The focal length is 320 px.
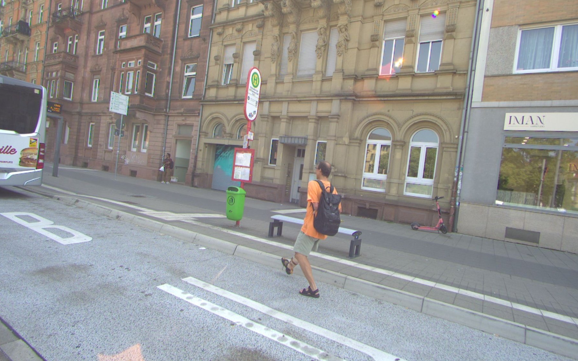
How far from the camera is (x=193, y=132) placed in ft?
61.5

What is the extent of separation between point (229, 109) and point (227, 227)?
11475 mm

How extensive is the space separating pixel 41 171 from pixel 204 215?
4.47 meters

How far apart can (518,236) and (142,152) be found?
20.9 meters

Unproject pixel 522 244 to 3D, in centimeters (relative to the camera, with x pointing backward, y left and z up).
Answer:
(-1009, -751, -199)

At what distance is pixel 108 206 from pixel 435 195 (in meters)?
10.8

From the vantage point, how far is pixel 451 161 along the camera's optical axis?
11492mm

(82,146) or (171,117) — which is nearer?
(171,117)

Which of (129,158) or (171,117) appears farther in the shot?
(129,158)

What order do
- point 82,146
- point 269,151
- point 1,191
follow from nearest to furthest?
point 1,191 < point 269,151 < point 82,146

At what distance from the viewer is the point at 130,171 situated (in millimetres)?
21506

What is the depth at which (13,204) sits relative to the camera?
25.2 feet

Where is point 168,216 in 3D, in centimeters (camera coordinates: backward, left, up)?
(-754, 287, -83)

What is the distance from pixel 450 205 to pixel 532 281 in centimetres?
583

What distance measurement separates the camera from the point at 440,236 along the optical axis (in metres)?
9.83

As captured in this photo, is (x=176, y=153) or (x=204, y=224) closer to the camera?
(x=204, y=224)

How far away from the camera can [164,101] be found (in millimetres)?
19952

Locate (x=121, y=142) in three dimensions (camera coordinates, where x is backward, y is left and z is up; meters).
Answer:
(-22.22, 11.64, 2.54)

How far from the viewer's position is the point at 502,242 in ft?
33.4

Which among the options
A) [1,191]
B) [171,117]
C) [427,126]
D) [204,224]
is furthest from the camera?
[171,117]

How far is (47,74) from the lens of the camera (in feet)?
88.1

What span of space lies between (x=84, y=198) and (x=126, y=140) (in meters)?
14.6

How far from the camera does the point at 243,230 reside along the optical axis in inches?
276
